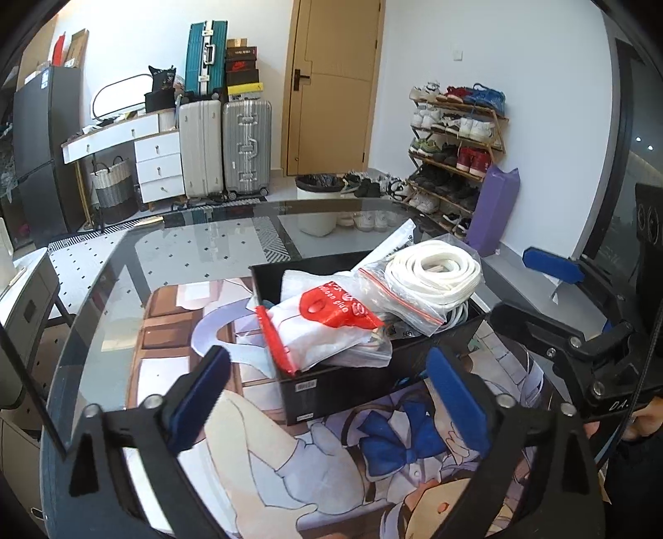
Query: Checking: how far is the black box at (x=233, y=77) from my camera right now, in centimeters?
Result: About 130.5 centimeters.
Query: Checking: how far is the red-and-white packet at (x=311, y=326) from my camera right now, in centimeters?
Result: About 13.9 centimeters.
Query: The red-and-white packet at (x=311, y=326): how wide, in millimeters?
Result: About 61 millimeters across.
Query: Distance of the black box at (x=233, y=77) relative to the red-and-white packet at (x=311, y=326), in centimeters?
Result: I get 196.9 centimeters.
